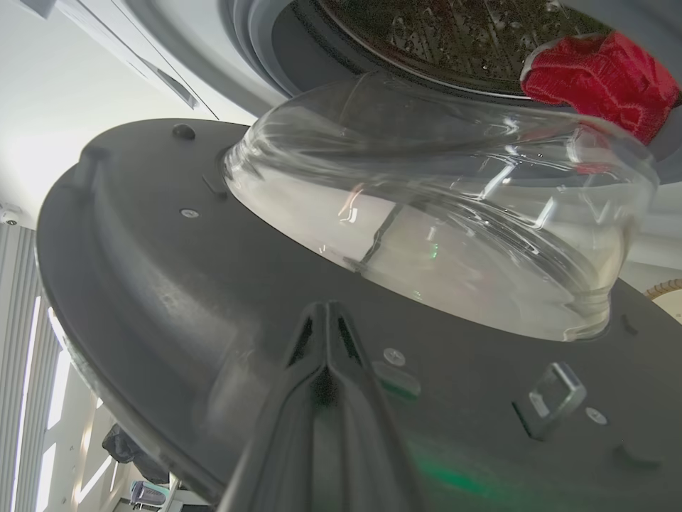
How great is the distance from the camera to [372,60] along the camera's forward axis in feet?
1.033

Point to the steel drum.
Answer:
(464, 35)

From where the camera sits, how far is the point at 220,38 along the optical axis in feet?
0.742

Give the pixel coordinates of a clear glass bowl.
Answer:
(430, 234)

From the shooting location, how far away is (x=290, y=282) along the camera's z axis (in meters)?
0.117

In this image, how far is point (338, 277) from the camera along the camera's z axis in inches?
5.05

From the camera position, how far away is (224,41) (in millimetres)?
231
